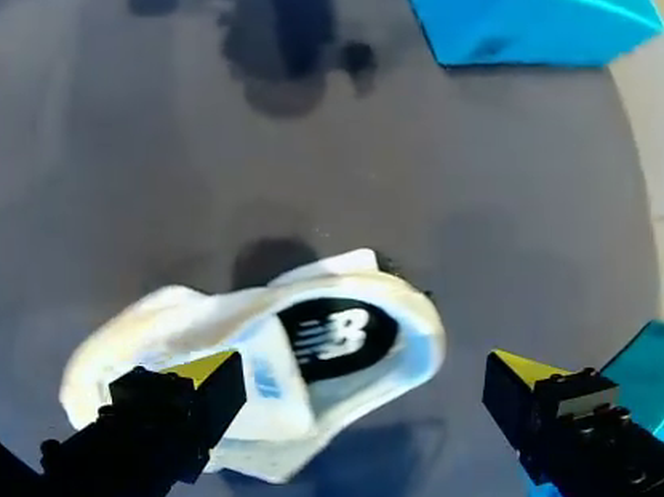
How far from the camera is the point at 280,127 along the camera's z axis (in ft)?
0.845

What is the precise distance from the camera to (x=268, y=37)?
25.5 cm

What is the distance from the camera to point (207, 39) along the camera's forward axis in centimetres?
24.6

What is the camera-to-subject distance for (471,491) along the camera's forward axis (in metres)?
0.292

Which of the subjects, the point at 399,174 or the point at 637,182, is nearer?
the point at 399,174

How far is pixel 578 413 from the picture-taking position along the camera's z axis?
5.7cm

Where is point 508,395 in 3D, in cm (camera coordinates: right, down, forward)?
(5.0, 4.4, 8.1)

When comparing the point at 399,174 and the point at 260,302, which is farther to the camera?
the point at 399,174

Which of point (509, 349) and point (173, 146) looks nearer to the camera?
point (173, 146)

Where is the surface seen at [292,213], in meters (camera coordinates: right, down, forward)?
(-0.031, -0.027, 0.260)

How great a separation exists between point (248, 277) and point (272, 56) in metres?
0.187

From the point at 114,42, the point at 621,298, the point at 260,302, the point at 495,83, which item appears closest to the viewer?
the point at 260,302

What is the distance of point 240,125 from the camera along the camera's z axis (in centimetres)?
25.2

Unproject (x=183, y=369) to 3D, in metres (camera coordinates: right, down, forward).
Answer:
(-0.044, 0.035, 0.087)

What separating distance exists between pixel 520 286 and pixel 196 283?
0.970 ft

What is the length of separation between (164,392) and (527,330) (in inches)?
13.09

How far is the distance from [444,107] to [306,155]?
0.137 metres

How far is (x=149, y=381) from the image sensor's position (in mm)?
76

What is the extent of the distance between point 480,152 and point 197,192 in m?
0.253

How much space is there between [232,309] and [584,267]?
370 mm

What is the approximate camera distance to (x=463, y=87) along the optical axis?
0.930 ft

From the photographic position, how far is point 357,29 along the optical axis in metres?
0.267

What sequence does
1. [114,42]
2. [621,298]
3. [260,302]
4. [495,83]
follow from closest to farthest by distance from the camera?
[260,302], [114,42], [495,83], [621,298]
